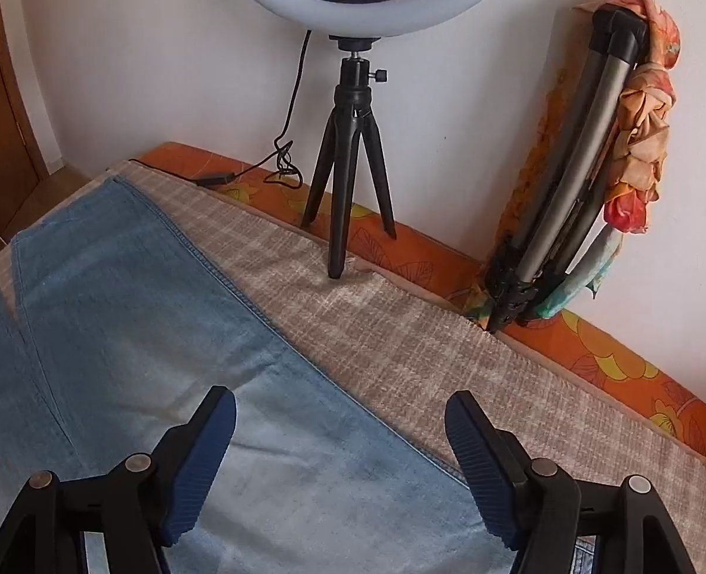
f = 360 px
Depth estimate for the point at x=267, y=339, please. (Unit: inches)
12.1 inches
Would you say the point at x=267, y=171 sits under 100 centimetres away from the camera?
Yes
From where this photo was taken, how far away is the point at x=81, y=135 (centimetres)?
86.1 centimetres
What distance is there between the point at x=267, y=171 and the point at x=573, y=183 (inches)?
16.1 inches
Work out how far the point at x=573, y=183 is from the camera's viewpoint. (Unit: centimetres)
21.2 centimetres
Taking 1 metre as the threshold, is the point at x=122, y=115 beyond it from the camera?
No
